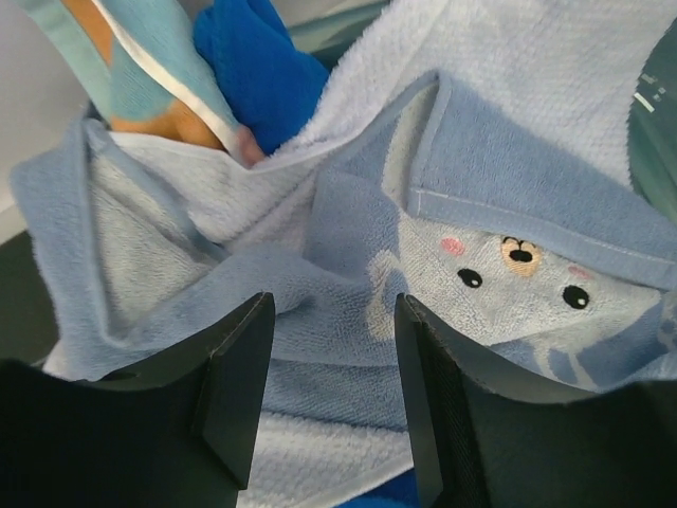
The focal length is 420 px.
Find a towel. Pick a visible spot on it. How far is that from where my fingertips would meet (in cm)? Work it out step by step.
Where the fingertips would meet: at (332, 303), depth ≈ 14.9 cm
Towel: at (271, 84), depth ≈ 18.2 cm
Ahead = object depth - fingertip depth = 18.2 - 14.9 = 3.3 cm
Right of the fingertips ≈ -2.8 cm
Down from the fingertips ≈ -9.3 cm
Total distance = sqrt(ahead^2 + right^2 + down^2) = sqrt(3.3^2 + (-2.8)^2 + (-9.3)^2) = 10.3 cm
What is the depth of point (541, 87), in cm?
21.2
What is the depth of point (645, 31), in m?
0.19
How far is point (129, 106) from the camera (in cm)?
18.2
